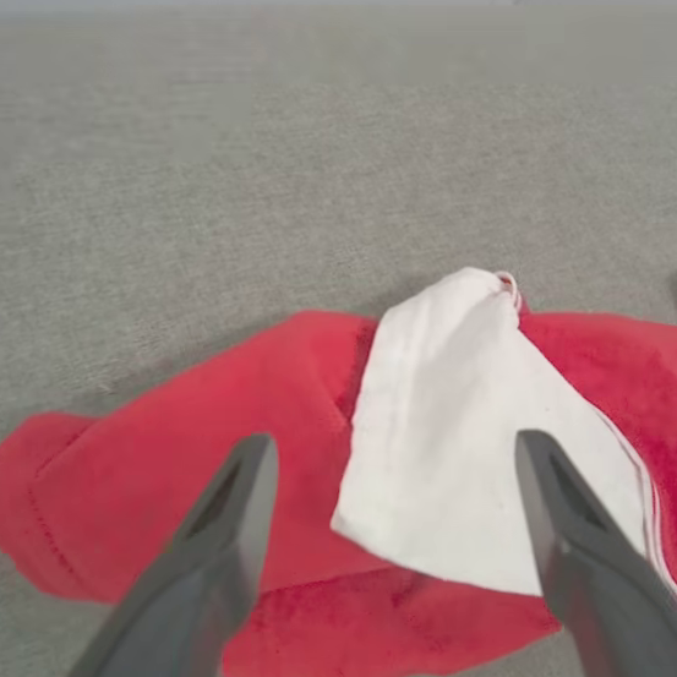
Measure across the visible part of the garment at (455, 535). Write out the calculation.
Actual size ≈ 13.1 cm
Endpoints: (397, 303), (488, 662)
Apparent size = √((488 − 397)² + (662 − 303)²) = 370 px
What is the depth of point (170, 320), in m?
0.235
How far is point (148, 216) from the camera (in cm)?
25.0
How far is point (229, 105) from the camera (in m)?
0.289
